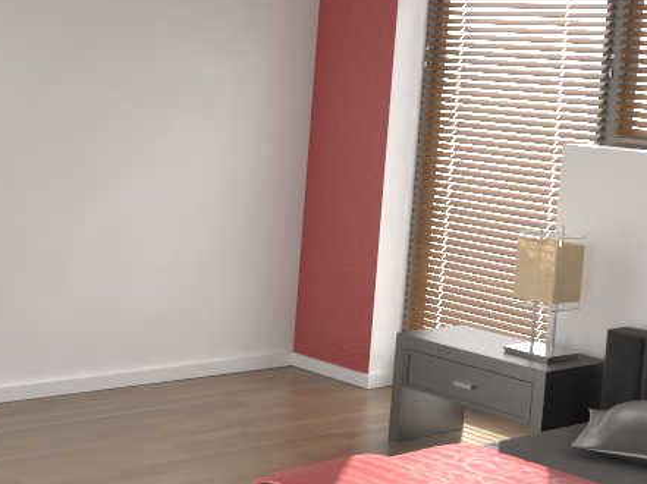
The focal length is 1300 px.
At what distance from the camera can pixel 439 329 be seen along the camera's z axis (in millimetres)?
5258

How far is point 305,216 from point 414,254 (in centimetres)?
59

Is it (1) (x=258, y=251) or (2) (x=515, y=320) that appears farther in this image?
(1) (x=258, y=251)

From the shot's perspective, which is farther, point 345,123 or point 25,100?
point 345,123

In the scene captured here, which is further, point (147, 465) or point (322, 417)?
point (322, 417)

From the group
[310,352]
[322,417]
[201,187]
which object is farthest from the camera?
[310,352]

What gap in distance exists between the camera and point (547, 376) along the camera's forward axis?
4.64 metres

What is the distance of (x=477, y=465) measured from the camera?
3.71 meters

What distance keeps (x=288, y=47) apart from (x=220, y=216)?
857 millimetres

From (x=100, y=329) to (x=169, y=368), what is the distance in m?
0.43

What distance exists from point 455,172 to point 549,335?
0.98m

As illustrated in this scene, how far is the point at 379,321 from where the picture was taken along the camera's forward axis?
598 cm

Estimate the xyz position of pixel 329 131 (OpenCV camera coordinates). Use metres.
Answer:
(0.03, -0.52, 6.10)

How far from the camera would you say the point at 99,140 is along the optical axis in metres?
5.35

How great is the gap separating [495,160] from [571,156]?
64cm

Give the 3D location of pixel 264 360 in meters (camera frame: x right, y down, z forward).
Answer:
(-0.28, 0.56, 6.18)

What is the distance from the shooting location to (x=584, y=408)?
483 centimetres

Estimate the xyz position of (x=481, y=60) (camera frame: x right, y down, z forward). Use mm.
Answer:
(688, -791, 5689)

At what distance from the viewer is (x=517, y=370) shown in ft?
15.5

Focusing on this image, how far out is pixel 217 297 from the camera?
5.94m

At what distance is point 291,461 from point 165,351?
47.4 inches

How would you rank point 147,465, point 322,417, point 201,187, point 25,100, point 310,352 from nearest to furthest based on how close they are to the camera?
point 147,465
point 25,100
point 322,417
point 201,187
point 310,352

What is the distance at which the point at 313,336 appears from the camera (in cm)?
623
